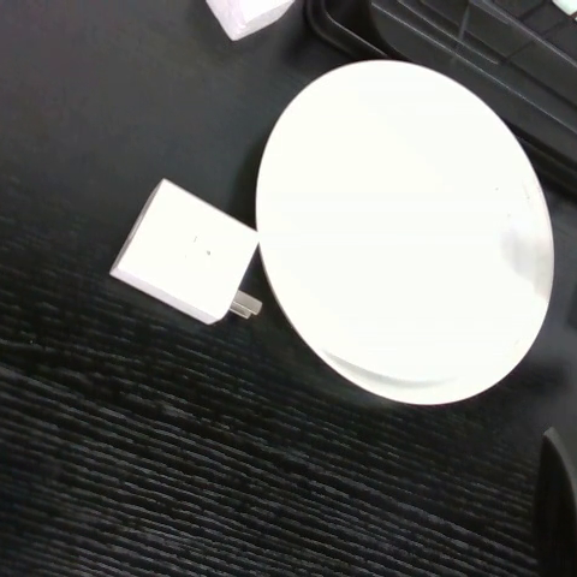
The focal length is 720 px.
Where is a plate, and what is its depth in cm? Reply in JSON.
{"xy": [404, 216], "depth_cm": 42.2}
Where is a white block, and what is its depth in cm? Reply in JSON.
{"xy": [188, 253], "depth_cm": 33.4}
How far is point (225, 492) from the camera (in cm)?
34.6
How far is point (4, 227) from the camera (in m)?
0.329
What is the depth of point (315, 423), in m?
0.374
